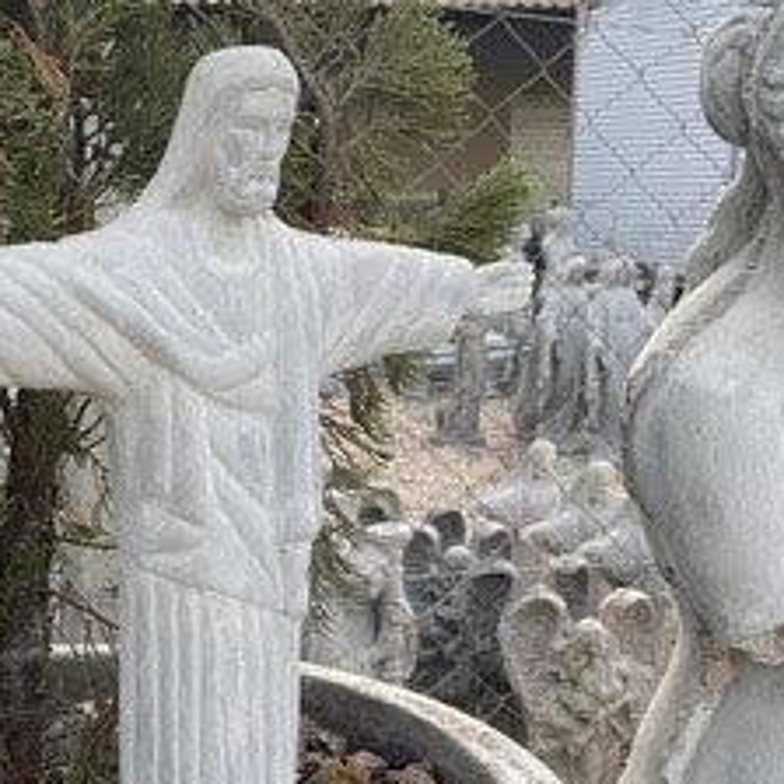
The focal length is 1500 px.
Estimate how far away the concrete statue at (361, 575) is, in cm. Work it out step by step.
Edge pixels: (386, 489), (356, 673)
Physical span ≈ 32.5 cm
Span in the image = √((386 - 356)² + (673 - 489)²) = 186 px
Depth = focal length × physical span / span in the image = 1500 × 32.5 / 186 = 262.1 cm
